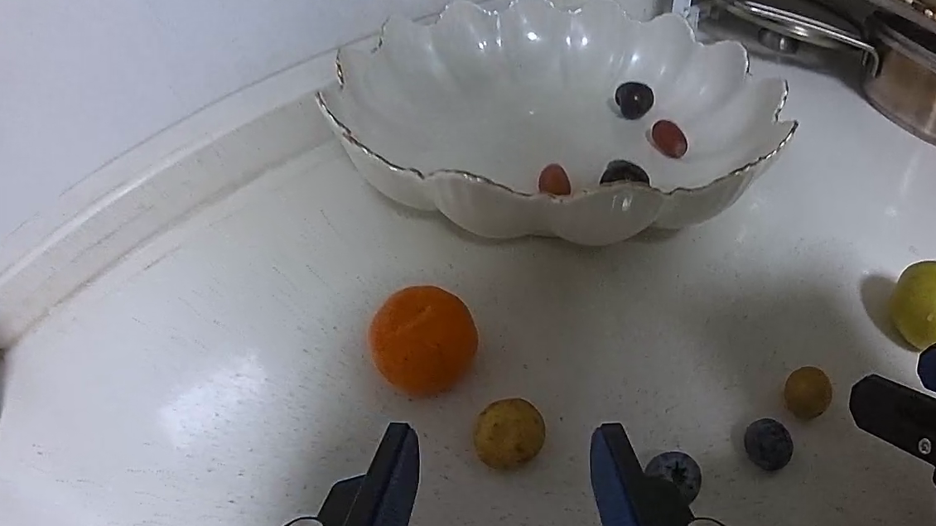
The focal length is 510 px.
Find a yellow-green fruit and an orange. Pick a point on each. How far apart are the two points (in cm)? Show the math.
Yellow-green fruit: pixel (930, 287), depth ≈ 19.0 cm
Orange: pixel (424, 332), depth ≈ 19.6 cm
Difference across the image ≈ 24.7 cm
Depth difference = 19.6 - 19.0 = 0.6 cm
Distance = sqrt(difference across the image^2 + depth difference^2) = sqrt(24.7^2 + 0.6^2) = 24.7 cm
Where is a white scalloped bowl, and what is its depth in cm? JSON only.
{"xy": [451, 116], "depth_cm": 34.4}
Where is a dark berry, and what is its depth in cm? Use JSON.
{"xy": [769, 445], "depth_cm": 17.6}
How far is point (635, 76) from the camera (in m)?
0.355
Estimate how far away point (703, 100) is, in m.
0.318
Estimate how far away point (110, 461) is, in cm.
18.8
